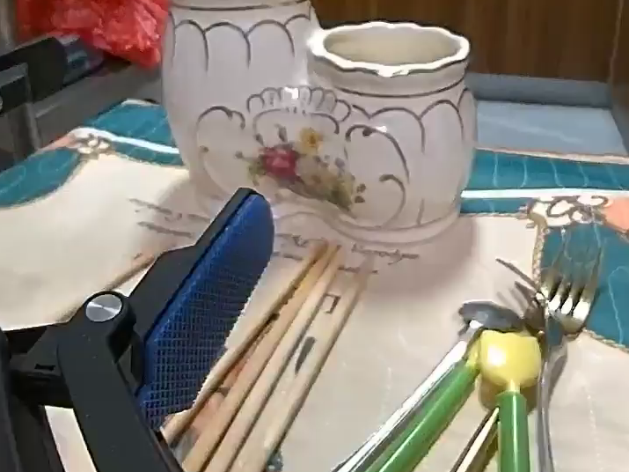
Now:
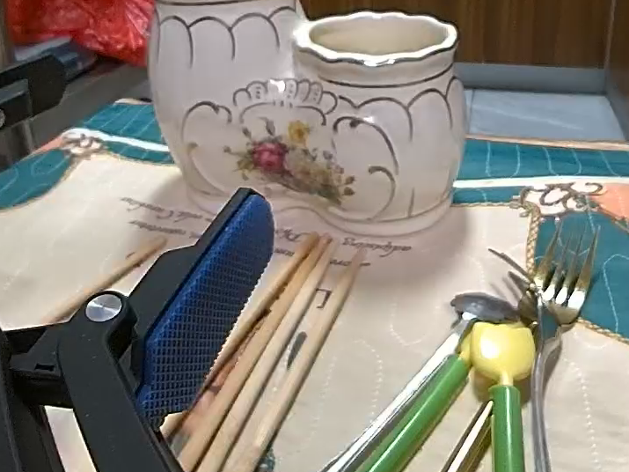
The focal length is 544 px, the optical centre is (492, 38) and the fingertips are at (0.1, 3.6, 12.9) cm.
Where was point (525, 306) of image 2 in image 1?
[532, 316]
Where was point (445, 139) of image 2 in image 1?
[456, 150]
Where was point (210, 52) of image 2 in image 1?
[225, 57]
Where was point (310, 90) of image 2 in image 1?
[323, 98]
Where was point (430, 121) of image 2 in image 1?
[442, 131]
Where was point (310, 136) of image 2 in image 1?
[322, 144]
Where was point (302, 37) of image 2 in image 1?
[316, 45]
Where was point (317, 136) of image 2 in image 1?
[329, 143]
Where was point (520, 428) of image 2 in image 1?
[526, 435]
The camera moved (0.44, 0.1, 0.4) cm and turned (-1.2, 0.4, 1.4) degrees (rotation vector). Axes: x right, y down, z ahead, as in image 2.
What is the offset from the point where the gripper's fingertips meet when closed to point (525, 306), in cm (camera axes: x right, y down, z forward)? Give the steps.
In image 1: (532, 316)
Lens distortion: too large to triangulate
Estimated depth ≈ 21.6 cm
Right of the camera ≈ 1.4 cm
Down from the camera ≈ 11.7 cm
From the fingertips = (right, down, depth) − fingertips = (1.4, 11.7, 21.6) − (0.1, 3.6, 12.9) = (1.3, 8.1, 8.7) cm
Would the fingertips close on that exact spot? no
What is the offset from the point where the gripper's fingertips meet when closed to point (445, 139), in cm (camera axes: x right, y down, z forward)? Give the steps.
In image 1: (456, 150)
Lens distortion: small
With the camera's turn undone = (456, 150) rotated by (1.2, -0.4, -1.4) degrees = (455, 139)
Shift in x = 455 − 445 = 10 px
Pixels from centre = 455 − 492 = -37 px
Depth = (focal length × move right − pixels from centre × move ahead) ÷ shift = (544 × 0.44 − (-37) × 0.4) ÷ 10 = (239.36 − (-14.8)) ÷ 10 = 254.16 ÷ 10 = 25.4 cm
Right of the camera = (x − centre x) × depth ÷ focal length = (445 − 492) × 25.4 ÷ 544 = -2.2 cm
Down from the camera = (y − centre y) × depth ÷ focal length = (139 − 38) × 25.4 ÷ 544 = 4.7 cm
From the fingertips = (right, down, depth) − fingertips = (-2.2, 4.7, 25.4) − (0.1, 3.6, 12.9) = (-2.3, 1.1, 12.5) cm
Would the fingertips close on that exact spot? no
